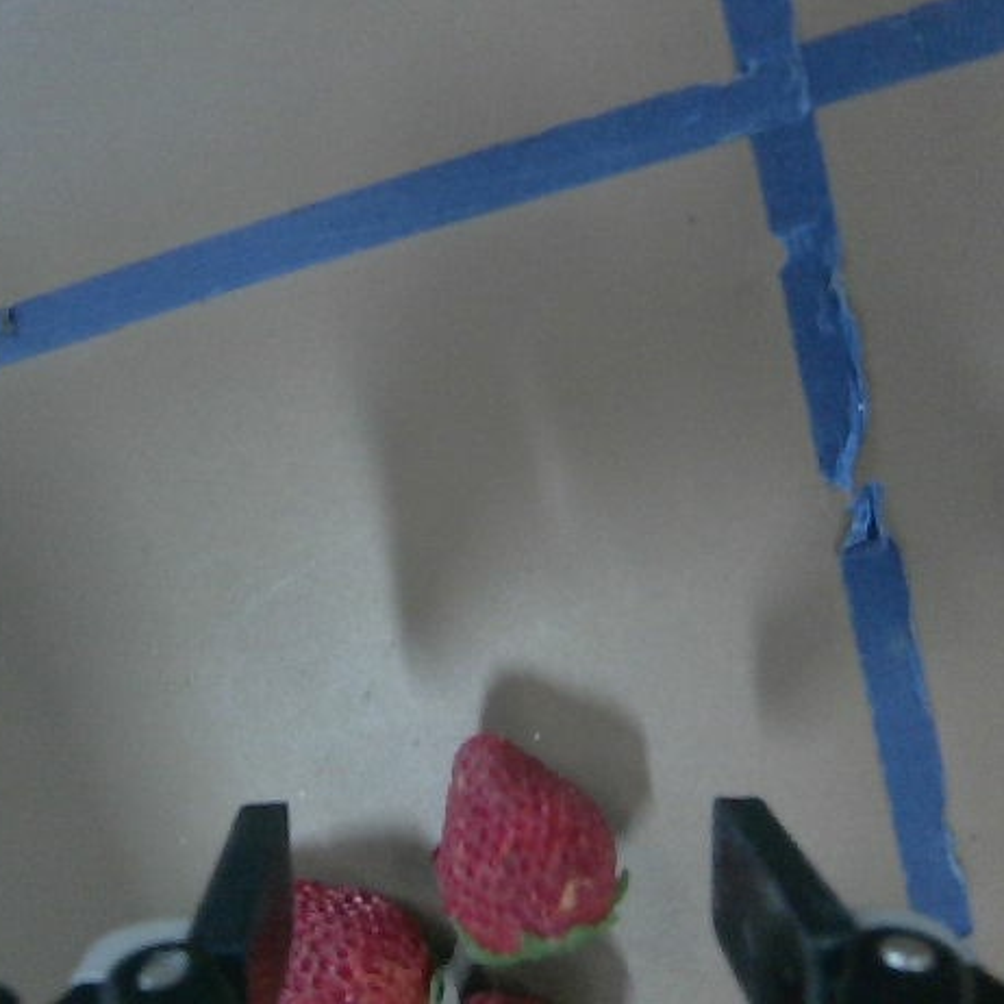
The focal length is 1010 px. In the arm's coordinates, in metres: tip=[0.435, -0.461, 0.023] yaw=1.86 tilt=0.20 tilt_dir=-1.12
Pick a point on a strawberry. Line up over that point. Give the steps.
Strawberry: pixel (529, 852)
Where the gripper would land: (502, 836)
Gap right in the image ≈ 0.005 m
Gap up in the image ≈ -0.002 m
Image right, in the arm's axes = (cos(yaw), sin(yaw)) = (cos(1.86), sin(1.86)) = (-0.285, 0.958)
Image up, in the arm's axes = (-sin(yaw), cos(yaw)) = (-0.958, -0.285)
Move = gap right × image right + gap up × image up = 0.005 × (-0.285, 0.958) + (-0.002) × (-0.958, -0.285) = (0.000, 0.005) m
Goal = tip + move = (0.435, -0.461) + (0.000, 0.005) = (0.435, -0.456) m
Distance to move = √(0.000² + 0.005²) = 0.005 m
Lined up already (within 0.02 m)? 0.005 < 0.02, so yes
